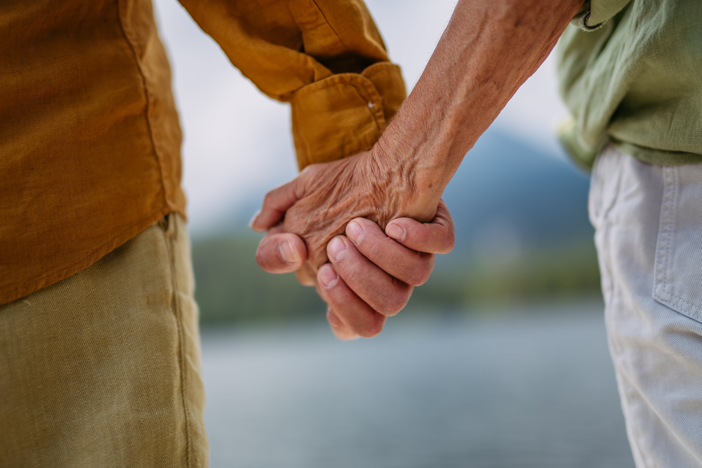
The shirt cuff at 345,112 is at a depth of 17 in.
